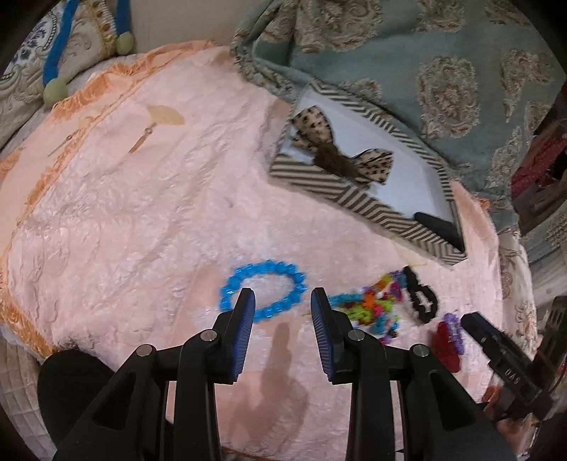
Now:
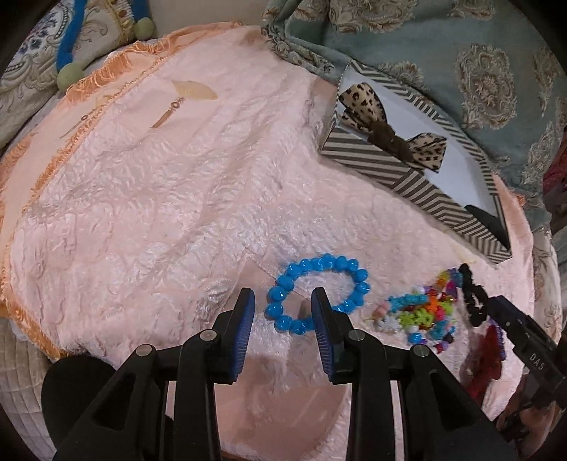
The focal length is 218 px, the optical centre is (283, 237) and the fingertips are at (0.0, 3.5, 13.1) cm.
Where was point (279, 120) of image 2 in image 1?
[234, 147]
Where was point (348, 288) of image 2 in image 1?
[288, 288]
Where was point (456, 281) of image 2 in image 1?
[400, 282]
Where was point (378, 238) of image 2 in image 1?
[318, 245]
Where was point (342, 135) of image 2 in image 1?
[286, 159]
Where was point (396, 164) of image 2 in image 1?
[335, 181]
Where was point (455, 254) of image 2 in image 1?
[401, 257]
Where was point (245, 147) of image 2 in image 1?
[204, 173]
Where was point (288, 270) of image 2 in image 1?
[236, 272]
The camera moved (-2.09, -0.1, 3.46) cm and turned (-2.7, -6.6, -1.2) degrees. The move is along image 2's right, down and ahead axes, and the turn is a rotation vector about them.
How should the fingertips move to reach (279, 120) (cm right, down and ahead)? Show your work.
In image 1: (234, 147)
Lens distortion: too large to triangulate
Depth by eye ≈ 16.7 cm
Right of the camera ≈ -0.4 cm
Down from the camera ≈ -10.0 cm
From the fingertips = (right, down, depth) − fingertips = (-0.4, -10.0, 16.7) − (0.0, 3.5, 13.1) = (-0.4, -13.5, 3.6) cm
If I closed now, would that point be between the fingertips? no
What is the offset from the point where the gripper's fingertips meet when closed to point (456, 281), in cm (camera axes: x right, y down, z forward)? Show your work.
In image 1: (400, 282)
Lens distortion: too large to triangulate
Depth by eye ≈ 16.4 cm
Right of the camera ≈ 17.3 cm
Down from the camera ≈ 4.3 cm
From the fingertips = (right, down, depth) − fingertips = (17.3, 4.3, 16.4) − (0.0, 3.5, 13.1) = (17.3, 0.8, 3.3) cm
If I closed now, would that point be between the fingertips? no
